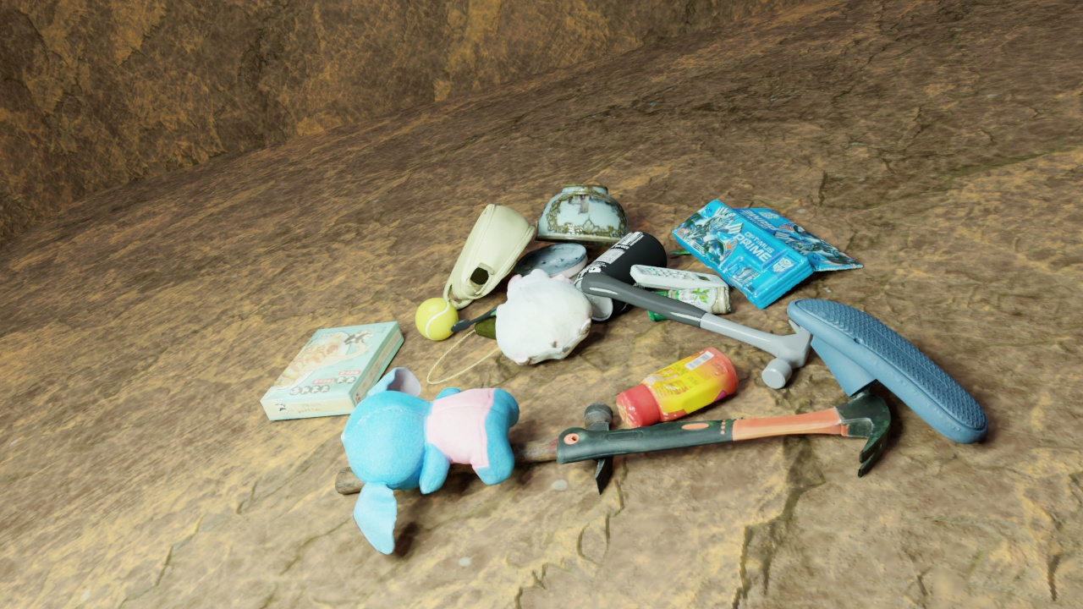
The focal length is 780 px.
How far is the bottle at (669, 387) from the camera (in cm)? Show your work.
Edge pixels: (620, 416), (733, 365)
True span ≈ 14.0 cm
Apparent span = √((733 − 620)² + (416 − 365)²) = 124 px
Distance from the camera = focal length × true span ÷ apparent span = 780 × 14.0 ÷ 124 = 88.1 cm
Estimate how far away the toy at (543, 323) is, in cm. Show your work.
Edge pixels: (495, 317), (591, 317)
True span ≈ 13.3 cm
Apparent span = 591 − 495 = 96 px
Distance from the camera = focal length × true span ÷ apparent span = 780 × 13.3 ÷ 96 = 108.1 cm
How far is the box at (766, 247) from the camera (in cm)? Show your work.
Edge pixels: (673, 230), (860, 266)
True span ≈ 27.6 cm
Apparent span = √((860 − 673)² + (266 − 230)²) = 190 px
Distance from the camera = focal length × true span ÷ apparent span = 780 × 27.6 ÷ 190 = 113.3 cm
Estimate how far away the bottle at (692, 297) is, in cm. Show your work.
Edge pixels: (647, 312), (730, 306)
True span ≈ 11.3 cm
Apparent span = √((730 − 647)² + (312 − 306)²) = 83 px
Distance from the camera = focal length × true span ÷ apparent span = 780 × 11.3 ÷ 83 = 106.2 cm
